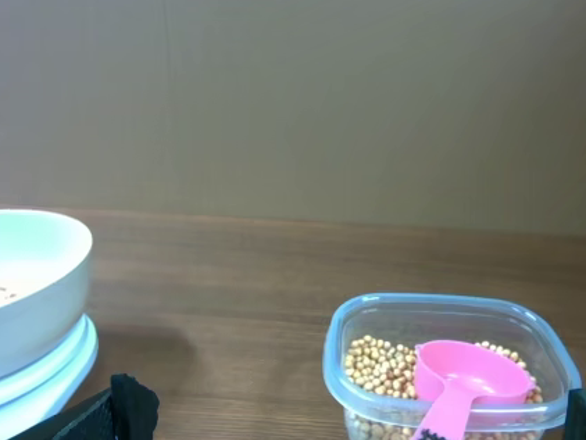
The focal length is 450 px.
- What about the scoop seen at <478, 374>, within 50 centimetres of the jaw tips?
- yes
- Need to know: does aligning with the white bowl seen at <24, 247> require a leftward move of the jaws?
- yes
